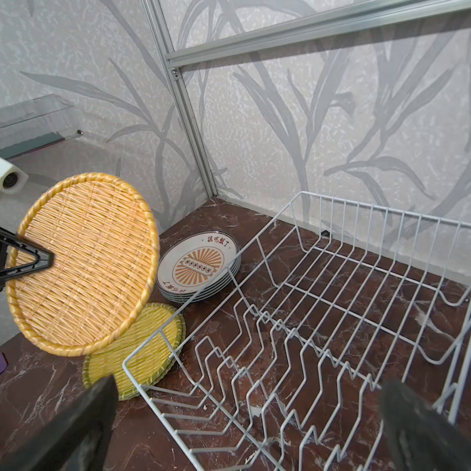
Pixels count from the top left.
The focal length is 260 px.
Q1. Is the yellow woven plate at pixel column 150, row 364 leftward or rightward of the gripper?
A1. left

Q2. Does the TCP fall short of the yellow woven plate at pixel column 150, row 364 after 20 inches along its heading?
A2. no

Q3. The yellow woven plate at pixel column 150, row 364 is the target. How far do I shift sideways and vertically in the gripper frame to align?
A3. left by 6.5 inches; down by 11.5 inches

